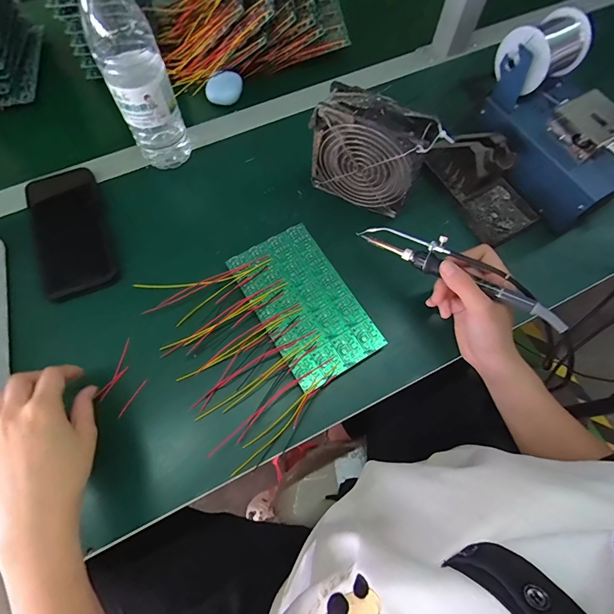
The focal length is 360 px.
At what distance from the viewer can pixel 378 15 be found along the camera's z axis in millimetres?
736

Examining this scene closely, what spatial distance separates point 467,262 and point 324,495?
0.437 meters

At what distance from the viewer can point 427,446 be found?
574mm

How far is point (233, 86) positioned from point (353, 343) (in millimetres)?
414

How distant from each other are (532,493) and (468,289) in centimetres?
17.2

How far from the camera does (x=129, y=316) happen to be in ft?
1.346

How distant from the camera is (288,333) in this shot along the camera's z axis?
1.272 ft

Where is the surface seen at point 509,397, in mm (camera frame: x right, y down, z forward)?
(205, 92, 368)

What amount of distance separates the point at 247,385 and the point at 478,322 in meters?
0.234

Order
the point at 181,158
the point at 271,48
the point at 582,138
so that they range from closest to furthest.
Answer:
the point at 582,138, the point at 181,158, the point at 271,48

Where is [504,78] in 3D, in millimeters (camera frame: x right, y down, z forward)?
(229, -266, 422)

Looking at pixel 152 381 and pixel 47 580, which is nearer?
pixel 47 580

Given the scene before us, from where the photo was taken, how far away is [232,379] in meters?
0.376

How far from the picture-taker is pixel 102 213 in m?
0.442

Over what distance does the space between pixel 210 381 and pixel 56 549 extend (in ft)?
0.560

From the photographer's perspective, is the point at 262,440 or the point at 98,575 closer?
the point at 262,440

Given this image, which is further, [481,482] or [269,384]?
[269,384]

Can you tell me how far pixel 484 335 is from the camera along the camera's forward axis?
13.55 inches

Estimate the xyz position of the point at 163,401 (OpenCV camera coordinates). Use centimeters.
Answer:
(-14.7, 9.7, 37.2)

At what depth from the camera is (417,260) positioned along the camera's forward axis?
371 millimetres

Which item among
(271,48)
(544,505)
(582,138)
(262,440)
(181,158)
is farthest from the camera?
(271,48)

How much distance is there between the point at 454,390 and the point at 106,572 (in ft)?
1.658

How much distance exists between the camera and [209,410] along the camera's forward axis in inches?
14.53
